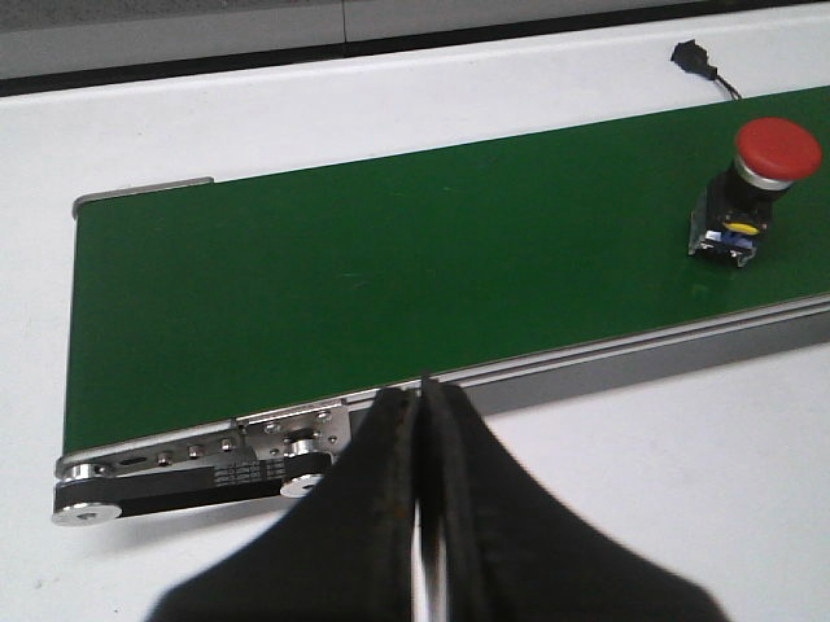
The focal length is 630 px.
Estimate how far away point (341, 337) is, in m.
0.32
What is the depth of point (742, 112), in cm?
41.7
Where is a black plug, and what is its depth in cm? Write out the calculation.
Pixel: (690, 57)
Edges: (676, 45), (716, 77)
Size in pixels = √((716 − 676)² + (77 − 45)²) = 51 px
Actual size ≈ 4.2 cm
Depth = focal length × actual size / size in pixels = 630 × 4.2 / 51 = 51.9 cm
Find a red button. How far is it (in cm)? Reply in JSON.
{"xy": [776, 148], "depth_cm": 29.4}
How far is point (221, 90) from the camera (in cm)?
51.8
